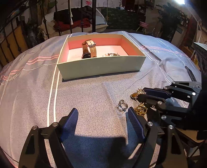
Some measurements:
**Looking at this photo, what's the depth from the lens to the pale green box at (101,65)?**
0.157 m

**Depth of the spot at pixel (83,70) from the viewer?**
0.155 m

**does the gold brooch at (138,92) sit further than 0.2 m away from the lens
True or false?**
false

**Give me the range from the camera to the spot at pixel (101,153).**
0.084 m

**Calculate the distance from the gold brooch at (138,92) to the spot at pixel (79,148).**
0.139 m

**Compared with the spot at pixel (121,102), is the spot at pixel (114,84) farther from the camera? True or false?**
true

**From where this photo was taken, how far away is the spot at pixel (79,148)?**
0.086 m

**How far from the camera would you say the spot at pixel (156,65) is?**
0.207 m

